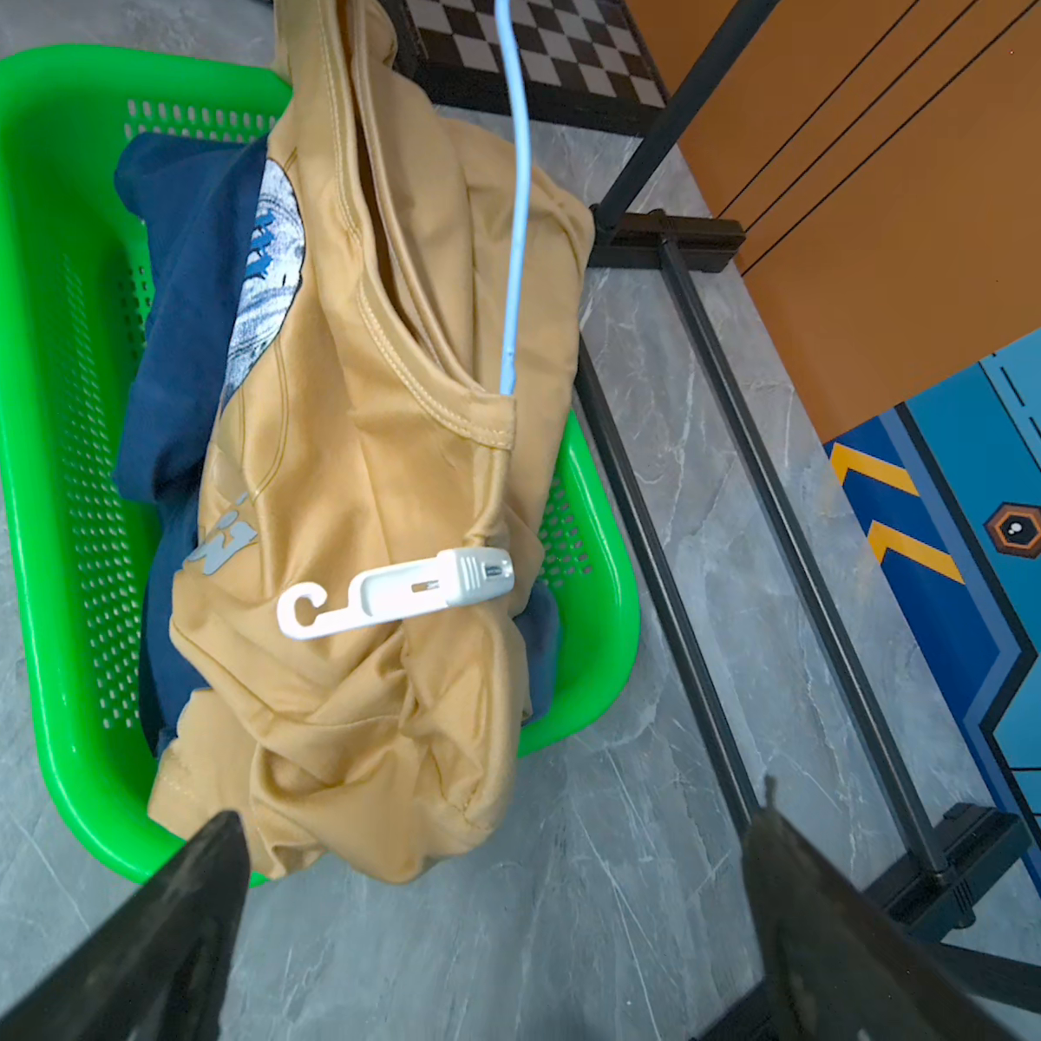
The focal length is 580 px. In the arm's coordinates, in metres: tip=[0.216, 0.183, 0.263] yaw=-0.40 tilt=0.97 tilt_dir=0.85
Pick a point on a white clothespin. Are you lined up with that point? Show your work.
White clothespin: at (459, 576)
Where the gripper would land if lowered straight down: (346, 817)
Gap right in the image ≈ 0.009 m
Gap up in the image ≈ 0.057 m
Image right, in the arm's axes = (cos(yaw), sin(yaw)) = (cos(-0.40), sin(-0.40)) = (0.921, -0.389)
Image up, in the arm's axes = (-sin(yaw), cos(yaw)) = (0.389, 0.921)
Move = gap right × image right + gap up × image up = 0.009 × (0.921, -0.389) + 0.057 × (0.389, 0.921) = (0.030, 0.049) m
Goal = tip + move = (0.216, 0.183) + (0.030, 0.049) = (0.246, 0.232) m
Distance to move = √(0.030² + 0.049²) = 0.057 m
Lined up (within 0.02 m)? 0.057 ≥ 0.02, so no
